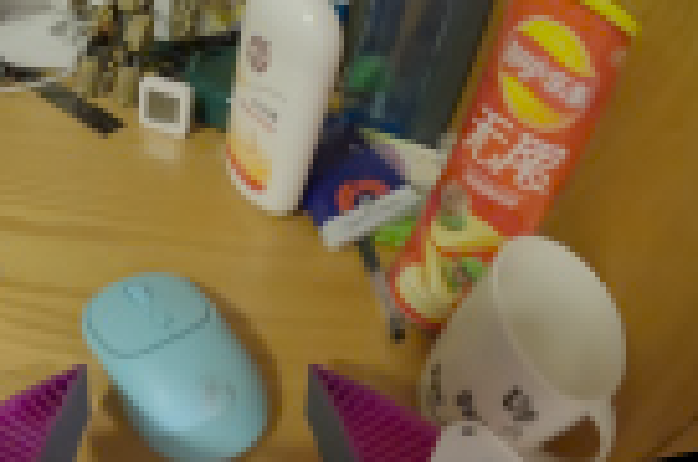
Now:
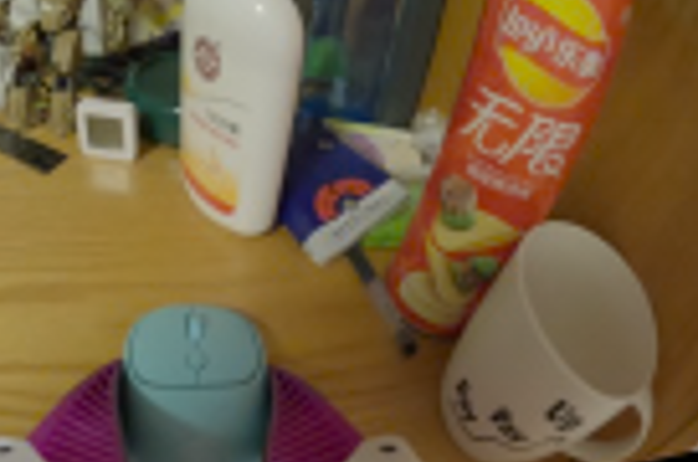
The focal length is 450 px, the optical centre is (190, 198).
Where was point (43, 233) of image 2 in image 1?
[94, 185]
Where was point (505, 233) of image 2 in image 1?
[492, 238]
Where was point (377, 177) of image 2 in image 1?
[396, 181]
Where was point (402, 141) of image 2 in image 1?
[427, 156]
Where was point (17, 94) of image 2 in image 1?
[88, 64]
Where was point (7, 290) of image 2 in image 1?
[55, 226]
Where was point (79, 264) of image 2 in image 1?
[122, 214]
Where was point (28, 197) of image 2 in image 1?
[85, 153]
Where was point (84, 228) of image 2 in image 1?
[131, 186]
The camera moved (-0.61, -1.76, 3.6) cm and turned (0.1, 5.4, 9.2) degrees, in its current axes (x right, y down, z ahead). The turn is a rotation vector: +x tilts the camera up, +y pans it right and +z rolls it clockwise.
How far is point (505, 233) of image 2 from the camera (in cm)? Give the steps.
Same point in image 1: (492, 238)
Lens distortion: too large to triangulate
Estimated depth ≈ 15.9 cm
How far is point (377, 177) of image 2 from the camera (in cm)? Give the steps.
Same point in image 1: (396, 181)
Lens distortion: too large to triangulate
Estimated depth ≈ 26.8 cm
